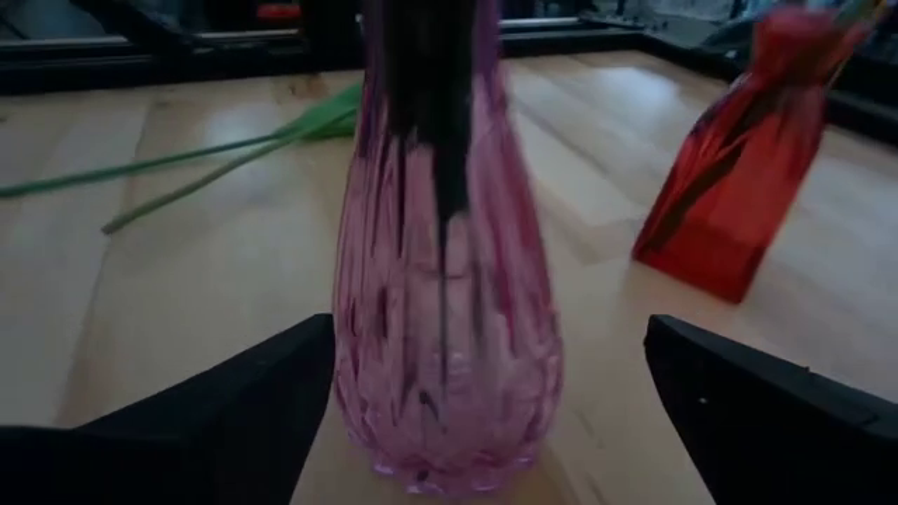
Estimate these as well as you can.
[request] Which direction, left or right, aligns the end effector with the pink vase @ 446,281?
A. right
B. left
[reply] B.
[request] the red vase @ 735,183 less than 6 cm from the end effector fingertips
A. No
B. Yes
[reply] A.
